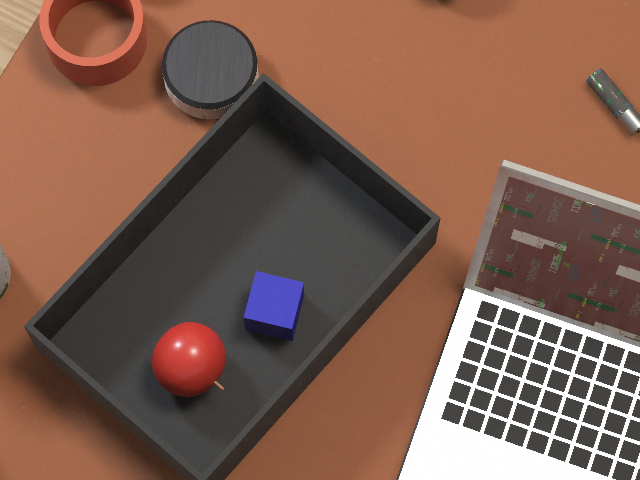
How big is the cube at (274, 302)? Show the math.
Physical size ~ 5.2 cm
Endpoints: (267, 334), (281, 277)
Size in the image = sqrt((281 - 267)**2 + (334 - 277)**2) = 59 px
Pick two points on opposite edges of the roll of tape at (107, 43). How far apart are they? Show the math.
Physical size ~ 9.1 cm
Endpoints: (45, 43), (146, 43)
Size in the image = 146 - 45 = 101 px
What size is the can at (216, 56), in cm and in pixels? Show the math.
Physical size ~ 8.8 cm
Endpoints: (173, 102), (240, 31)
Size in the image = sqrt((240 - 173)**2 + (102 - 31)**2) = 98 px
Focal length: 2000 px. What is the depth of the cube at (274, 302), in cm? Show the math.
Depth = focal length * physical size / size in the image = 2000 * 5.2 / 59 = 176.3 cm
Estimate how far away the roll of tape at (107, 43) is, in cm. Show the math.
Depth = focal length * physical size / size in the image = 2000 * 9.1 / 101 = 180.2 cm
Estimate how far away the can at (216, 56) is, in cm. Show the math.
Depth = focal length * physical size / size in the image = 2000 * 8.8 / 98 = 179.6 cm
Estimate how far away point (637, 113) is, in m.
1.777
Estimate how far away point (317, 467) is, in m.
1.700
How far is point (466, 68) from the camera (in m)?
1.807
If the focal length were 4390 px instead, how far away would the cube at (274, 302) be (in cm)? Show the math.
Depth = focal length * physical size / size in the image = 4390 * 5.2 / 59 = 386.9 cm
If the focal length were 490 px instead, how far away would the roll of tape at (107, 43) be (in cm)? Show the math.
Depth = focal length * physical size / size in the image = 490 * 9.1 / 101 = 44.1 cm
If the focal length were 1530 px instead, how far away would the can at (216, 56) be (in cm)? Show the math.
Depth = focal length * physical size / size in the image = 1530 * 8.8 / 98 = 137.4 cm
